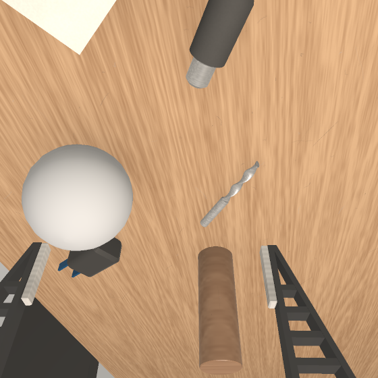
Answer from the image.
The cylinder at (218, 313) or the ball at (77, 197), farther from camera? the cylinder
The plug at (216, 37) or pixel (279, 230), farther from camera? pixel (279, 230)
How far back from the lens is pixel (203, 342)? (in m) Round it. 0.23 metres
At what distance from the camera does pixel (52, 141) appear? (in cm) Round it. 20 centimetres
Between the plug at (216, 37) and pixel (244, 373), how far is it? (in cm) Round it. 47 centimetres
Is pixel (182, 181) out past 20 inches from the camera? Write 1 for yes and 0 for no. 0
